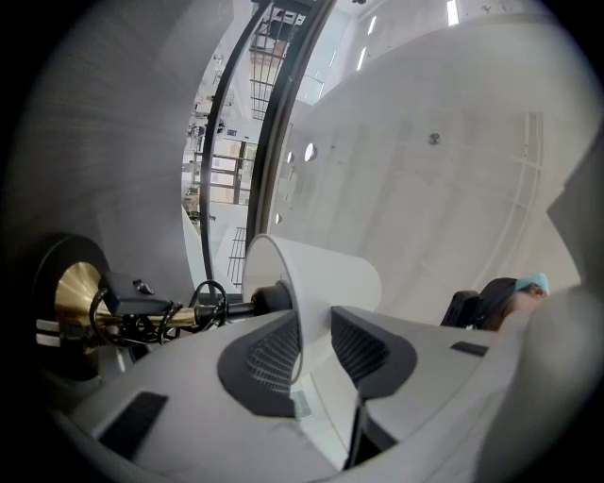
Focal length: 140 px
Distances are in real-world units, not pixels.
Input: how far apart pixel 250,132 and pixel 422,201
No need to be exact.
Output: 6.6 metres
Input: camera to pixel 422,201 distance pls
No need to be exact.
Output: 2.0 metres
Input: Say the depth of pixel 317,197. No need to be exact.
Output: 5.1 metres
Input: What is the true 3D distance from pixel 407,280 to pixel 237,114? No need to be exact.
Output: 7.6 metres
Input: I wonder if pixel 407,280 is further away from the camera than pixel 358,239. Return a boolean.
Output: False
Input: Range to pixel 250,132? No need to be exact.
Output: 5.0 metres
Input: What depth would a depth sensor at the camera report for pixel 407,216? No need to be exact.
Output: 2.3 metres
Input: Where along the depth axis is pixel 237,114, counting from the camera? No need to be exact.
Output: 4.2 metres
